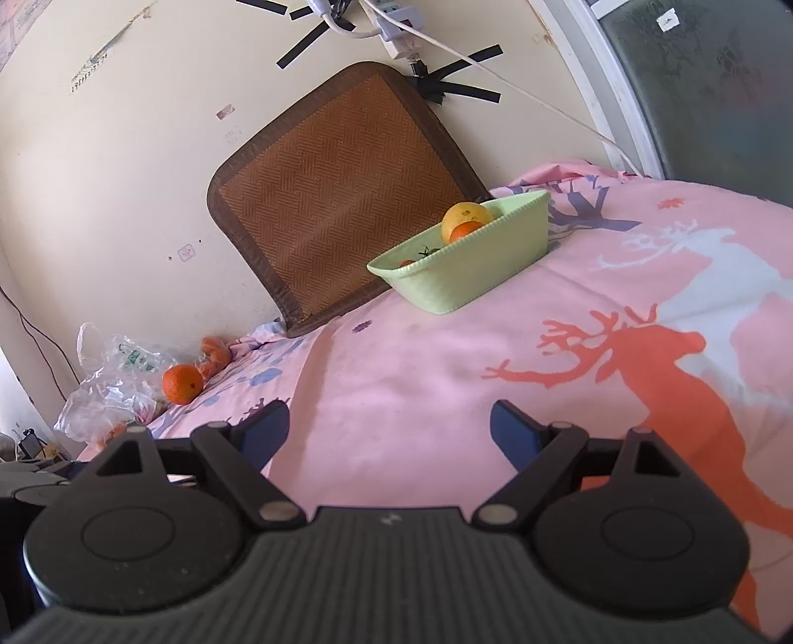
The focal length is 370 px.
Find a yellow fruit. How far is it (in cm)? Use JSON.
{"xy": [466, 211], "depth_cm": 39.9}
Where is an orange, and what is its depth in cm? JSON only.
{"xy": [183, 383], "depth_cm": 49.1}
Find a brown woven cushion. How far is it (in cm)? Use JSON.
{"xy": [359, 166], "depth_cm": 53.8}
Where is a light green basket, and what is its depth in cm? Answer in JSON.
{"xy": [444, 280], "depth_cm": 29.8}
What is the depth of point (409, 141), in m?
0.519
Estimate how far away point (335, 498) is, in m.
0.179
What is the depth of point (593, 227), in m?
0.317
